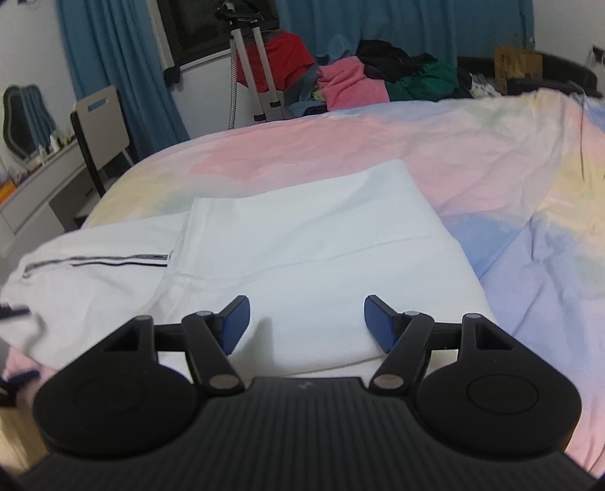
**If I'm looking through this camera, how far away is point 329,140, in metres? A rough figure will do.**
0.47 metres.

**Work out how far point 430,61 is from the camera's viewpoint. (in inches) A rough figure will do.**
39 inches.

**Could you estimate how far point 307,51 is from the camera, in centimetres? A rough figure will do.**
105 centimetres.

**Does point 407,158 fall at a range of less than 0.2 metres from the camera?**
No.

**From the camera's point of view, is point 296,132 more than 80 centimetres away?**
No.

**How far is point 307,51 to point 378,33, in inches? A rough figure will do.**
20 inches.

